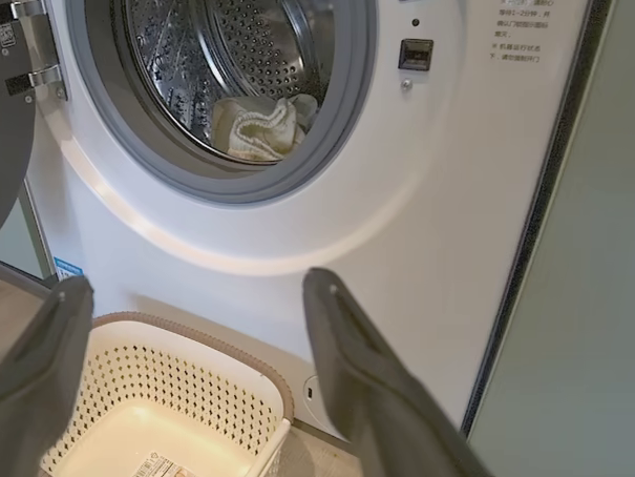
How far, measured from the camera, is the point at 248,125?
0.630 metres

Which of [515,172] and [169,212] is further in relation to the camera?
[169,212]

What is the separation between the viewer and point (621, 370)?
0.437 metres

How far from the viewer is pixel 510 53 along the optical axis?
345 mm

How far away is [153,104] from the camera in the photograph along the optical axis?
0.585m

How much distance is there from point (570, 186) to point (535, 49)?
9.5 cm

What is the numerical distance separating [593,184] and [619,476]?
27.4 centimetres

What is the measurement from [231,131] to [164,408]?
1.225ft

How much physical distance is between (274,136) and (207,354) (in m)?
0.283

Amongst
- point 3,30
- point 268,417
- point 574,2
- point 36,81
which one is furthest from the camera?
point 268,417

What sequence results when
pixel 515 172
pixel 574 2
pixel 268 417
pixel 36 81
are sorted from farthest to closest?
pixel 268 417, pixel 36 81, pixel 515 172, pixel 574 2

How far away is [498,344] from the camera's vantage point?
0.470m

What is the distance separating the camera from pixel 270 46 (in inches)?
31.06

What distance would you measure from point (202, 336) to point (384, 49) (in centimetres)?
37.8

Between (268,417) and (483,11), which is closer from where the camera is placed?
(483,11)

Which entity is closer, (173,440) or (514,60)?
(514,60)

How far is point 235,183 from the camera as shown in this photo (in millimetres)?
517

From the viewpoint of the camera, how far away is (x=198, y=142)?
1.991ft

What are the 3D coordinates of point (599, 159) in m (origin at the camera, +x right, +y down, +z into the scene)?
(0.173, -0.050, 0.363)

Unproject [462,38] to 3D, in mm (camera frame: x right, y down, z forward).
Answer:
(92, -131, 357)

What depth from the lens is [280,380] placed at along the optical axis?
0.546 m

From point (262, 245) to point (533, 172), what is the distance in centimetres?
26.0

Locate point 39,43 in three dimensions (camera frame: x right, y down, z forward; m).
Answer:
(-0.295, -0.210, 0.493)
